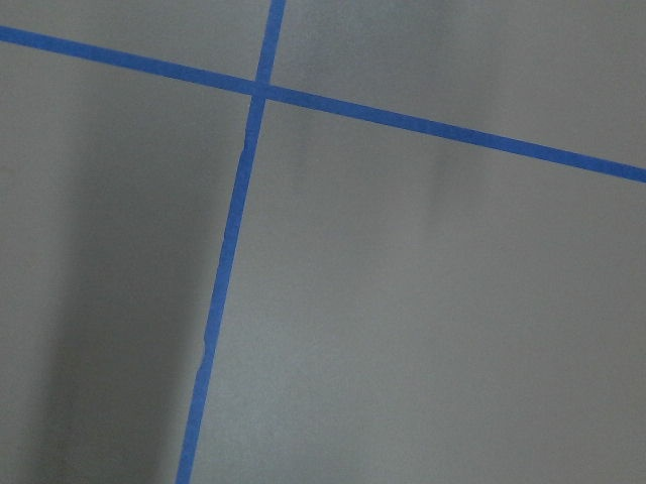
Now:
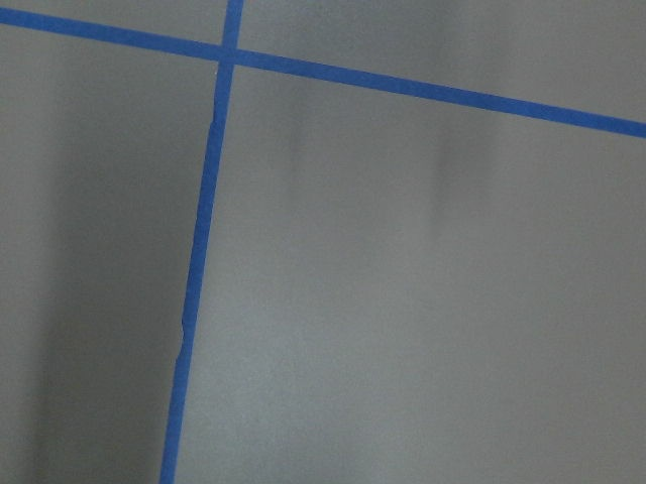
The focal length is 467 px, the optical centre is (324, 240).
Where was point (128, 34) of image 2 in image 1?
[169, 67]
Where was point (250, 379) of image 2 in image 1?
[266, 393]
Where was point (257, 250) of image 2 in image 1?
[279, 271]
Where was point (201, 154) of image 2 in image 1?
[231, 180]
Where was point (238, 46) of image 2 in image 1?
[271, 83]
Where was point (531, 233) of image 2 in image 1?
[533, 265]
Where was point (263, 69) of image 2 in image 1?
[293, 104]
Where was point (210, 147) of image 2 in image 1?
[239, 174]
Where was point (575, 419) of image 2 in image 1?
[570, 442]
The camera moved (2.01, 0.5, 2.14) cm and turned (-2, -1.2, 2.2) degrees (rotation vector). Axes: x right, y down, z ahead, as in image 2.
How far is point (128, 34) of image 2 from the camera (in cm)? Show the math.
In image 1: (169, 67)
Lens distortion: small
Corrected for the turn = (169, 67) rotated by (2, 1.2, -2.2) degrees = (171, 55)
Shift in x = 171 - 128 = 43 px
Pixels from centre = 171 - 324 = -153 px
Depth = (focal length · move right - pixels from centre · move ahead) / shift = (467 · 2.01 - (-153) · 2.14) / 43 = (938.67 - (-327.42)) / 43 = 1266.09 / 43 = 29.4 cm
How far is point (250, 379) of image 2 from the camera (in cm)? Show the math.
In image 1: (266, 393)
Lens distortion: small
Corrected for the turn = (266, 393) rotated by (2, 1.2, -2.2) degrees = (282, 377)
Shift in x = 282 - 250 = 32 px
Pixels from centre = 282 - 324 = -42 px
Depth = (focal length · move right - pixels from centre · move ahead) / shift = (467 · 2.01 - (-42) · 2.14) / 32 = (938.67 - (-89.88)) / 32 = 1028.55 / 32 = 32.1 cm
